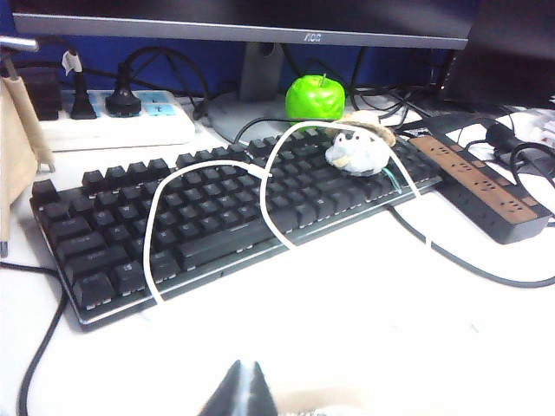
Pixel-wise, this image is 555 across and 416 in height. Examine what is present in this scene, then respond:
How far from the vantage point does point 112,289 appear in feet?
0.881

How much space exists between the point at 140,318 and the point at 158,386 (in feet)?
0.179

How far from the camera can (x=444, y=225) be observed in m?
0.455

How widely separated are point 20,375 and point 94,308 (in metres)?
0.055

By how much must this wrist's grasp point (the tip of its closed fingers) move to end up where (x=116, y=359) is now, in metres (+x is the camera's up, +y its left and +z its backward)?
(-0.060, 0.100, -0.163)

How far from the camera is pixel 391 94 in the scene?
2.539ft

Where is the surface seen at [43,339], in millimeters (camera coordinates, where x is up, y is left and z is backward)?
(-85, 158, -258)

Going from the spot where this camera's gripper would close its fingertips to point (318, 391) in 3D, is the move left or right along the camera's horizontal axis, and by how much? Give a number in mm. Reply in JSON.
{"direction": "right", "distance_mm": 32}

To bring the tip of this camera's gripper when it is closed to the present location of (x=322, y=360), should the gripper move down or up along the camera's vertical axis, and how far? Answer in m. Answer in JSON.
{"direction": "down", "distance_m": 0.072}

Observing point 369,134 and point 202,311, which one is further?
point 369,134

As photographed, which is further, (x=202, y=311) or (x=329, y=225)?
(x=329, y=225)

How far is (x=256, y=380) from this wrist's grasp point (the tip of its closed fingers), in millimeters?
11

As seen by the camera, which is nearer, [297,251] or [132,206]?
[132,206]

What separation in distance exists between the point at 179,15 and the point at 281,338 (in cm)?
32.1

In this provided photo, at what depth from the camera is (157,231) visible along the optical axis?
1.026ft

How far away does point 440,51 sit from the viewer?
79.5cm

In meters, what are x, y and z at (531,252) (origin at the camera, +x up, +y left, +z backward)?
(-0.049, -0.275, -0.443)

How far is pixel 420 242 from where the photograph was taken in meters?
0.422

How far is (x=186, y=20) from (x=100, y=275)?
0.268 m

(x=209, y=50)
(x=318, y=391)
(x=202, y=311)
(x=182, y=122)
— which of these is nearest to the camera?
(x=318, y=391)

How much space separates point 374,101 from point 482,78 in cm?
19.2

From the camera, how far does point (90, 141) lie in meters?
0.436

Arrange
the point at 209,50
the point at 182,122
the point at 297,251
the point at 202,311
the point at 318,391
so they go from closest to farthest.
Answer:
the point at 318,391, the point at 202,311, the point at 297,251, the point at 182,122, the point at 209,50

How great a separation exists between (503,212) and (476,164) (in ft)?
0.340

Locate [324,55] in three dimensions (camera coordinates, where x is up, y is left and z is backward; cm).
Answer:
(27.8, -7.2, -71.1)

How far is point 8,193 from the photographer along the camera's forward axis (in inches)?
11.87

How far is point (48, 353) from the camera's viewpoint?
253 mm
